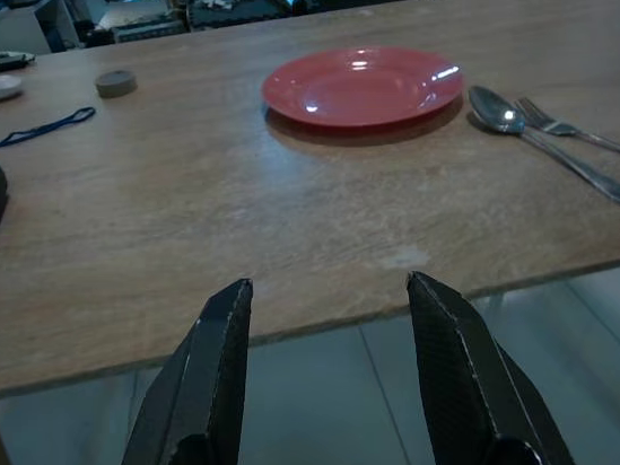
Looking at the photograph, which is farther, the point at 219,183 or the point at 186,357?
the point at 219,183

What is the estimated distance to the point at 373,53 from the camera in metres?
0.532

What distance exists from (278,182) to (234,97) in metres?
0.202

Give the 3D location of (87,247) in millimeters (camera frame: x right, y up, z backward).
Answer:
(-157, -11, -326)

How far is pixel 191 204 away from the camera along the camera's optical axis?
0.359m

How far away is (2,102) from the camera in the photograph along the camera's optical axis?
58.4 cm

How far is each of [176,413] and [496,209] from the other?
297 millimetres

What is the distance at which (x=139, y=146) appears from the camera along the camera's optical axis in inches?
17.75

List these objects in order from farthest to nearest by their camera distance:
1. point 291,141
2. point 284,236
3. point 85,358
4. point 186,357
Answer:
1. point 291,141
2. point 284,236
3. point 85,358
4. point 186,357

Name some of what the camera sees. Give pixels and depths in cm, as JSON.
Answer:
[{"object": "fork", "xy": [578, 132], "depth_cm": 39.5}, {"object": "spoon", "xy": [544, 139], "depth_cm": 39.4}]

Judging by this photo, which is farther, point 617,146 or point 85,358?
point 617,146

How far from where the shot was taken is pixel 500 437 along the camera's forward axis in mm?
67

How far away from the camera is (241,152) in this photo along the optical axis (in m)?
0.419

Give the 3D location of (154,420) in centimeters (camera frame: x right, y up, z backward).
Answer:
(-2.3, -2.8, -6.9)

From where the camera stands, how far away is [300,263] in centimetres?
29.2

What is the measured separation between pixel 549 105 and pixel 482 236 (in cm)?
21.5

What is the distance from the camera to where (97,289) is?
0.289m

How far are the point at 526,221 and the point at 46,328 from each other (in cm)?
30.3
